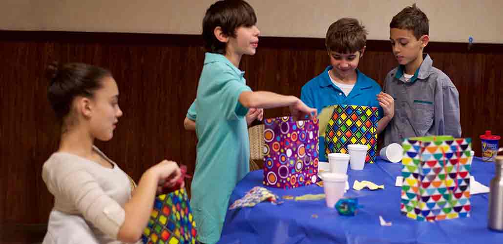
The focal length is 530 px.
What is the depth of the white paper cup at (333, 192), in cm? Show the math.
Edges: (333, 172), (333, 207)
Real span ≈ 10.8 cm
Span in pixels = 207 − 172 = 35 px
Distance from the camera = focal length × real span ÷ span in pixels = 530 × 10.8 ÷ 35 = 163.5 cm
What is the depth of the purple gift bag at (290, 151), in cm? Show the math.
Edges: (289, 116), (289, 188)
Real span ≈ 25.7 cm
Span in pixels = 188 − 116 = 72 px
Distance from the camera = focal length × real span ÷ span in pixels = 530 × 25.7 ÷ 72 = 189.2 cm
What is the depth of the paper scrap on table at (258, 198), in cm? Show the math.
Edges: (228, 208), (282, 202)
Real span ≈ 17.4 cm
Span in pixels = √((282 − 228)² + (208 − 202)²) = 54 px
Distance from the camera = focal length × real span ÷ span in pixels = 530 × 17.4 ÷ 54 = 170.8 cm
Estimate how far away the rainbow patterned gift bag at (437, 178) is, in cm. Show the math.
Edges: (435, 136), (435, 220)
Real span ≈ 24.0 cm
Span in pixels = 220 − 136 = 84 px
Distance from the camera = focal length × real span ÷ span in pixels = 530 × 24.0 ÷ 84 = 151.4 cm
